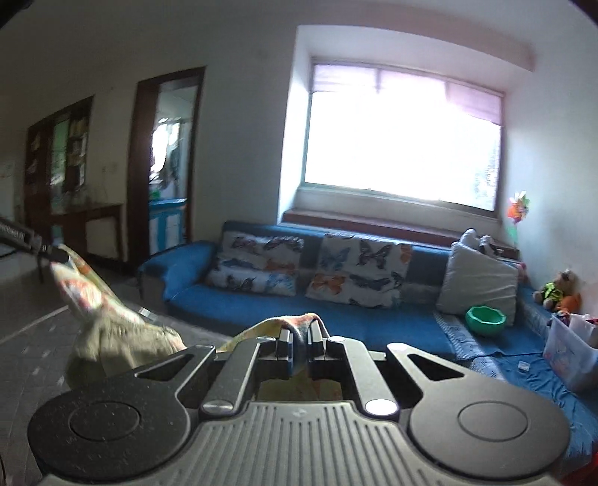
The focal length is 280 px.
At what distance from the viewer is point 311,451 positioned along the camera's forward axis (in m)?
0.043

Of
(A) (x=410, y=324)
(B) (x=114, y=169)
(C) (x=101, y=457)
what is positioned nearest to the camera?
(C) (x=101, y=457)

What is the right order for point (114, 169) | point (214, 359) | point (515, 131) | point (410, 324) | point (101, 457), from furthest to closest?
point (114, 169) > point (515, 131) > point (410, 324) > point (214, 359) > point (101, 457)

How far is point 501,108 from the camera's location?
2.021m

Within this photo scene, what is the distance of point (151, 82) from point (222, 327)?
247.9cm

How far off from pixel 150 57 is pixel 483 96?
346.9 centimetres

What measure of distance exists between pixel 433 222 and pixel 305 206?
122.4 centimetres

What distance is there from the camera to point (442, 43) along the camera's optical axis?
4.992 feet

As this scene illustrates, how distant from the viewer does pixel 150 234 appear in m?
2.820

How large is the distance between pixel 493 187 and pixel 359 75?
5.862 ft

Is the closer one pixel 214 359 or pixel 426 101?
pixel 214 359

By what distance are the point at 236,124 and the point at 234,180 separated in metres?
0.458

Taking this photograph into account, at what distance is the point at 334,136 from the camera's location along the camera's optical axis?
8.409 feet

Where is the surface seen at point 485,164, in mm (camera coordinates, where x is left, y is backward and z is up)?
(-1911, -2264, 970)

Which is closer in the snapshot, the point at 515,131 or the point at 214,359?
the point at 214,359

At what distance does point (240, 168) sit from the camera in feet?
6.796

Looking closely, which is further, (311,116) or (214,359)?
(311,116)

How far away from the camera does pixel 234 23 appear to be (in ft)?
5.700

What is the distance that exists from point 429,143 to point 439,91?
609 millimetres

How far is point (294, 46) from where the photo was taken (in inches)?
67.93

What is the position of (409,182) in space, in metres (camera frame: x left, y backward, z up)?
(-1.089, -2.510, 0.749)

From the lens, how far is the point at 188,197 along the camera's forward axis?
222.3 centimetres

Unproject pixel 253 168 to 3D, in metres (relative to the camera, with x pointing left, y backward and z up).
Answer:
(0.354, -2.054, 0.696)
